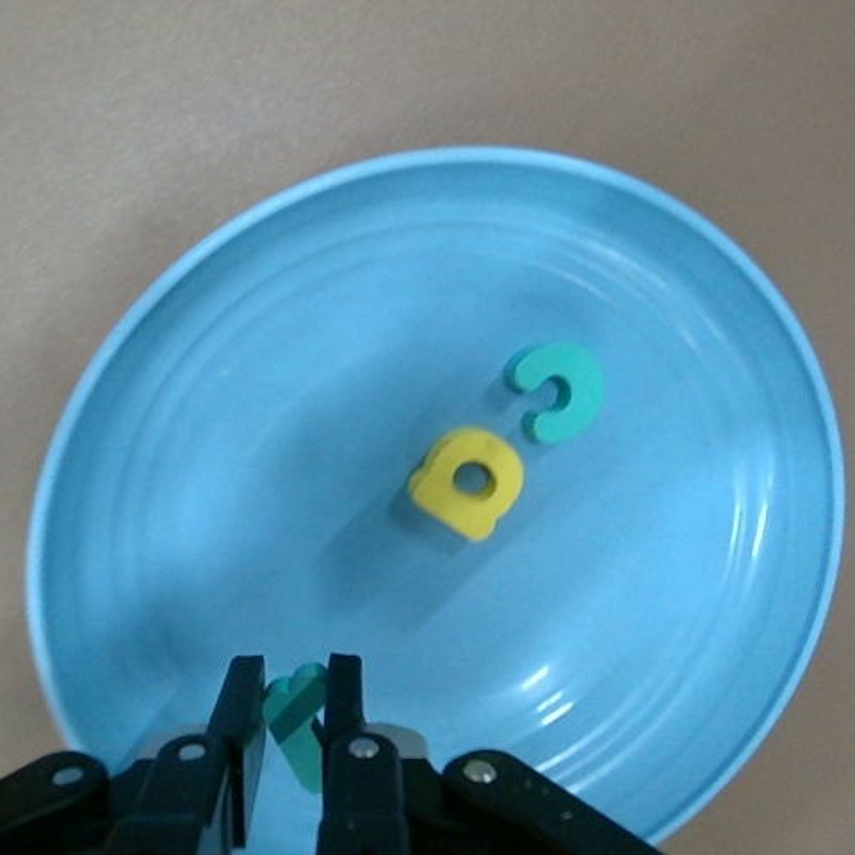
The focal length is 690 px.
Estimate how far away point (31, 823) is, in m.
0.10
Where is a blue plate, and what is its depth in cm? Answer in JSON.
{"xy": [622, 642], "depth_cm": 19.9}
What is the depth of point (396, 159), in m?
0.14
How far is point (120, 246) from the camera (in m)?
0.16
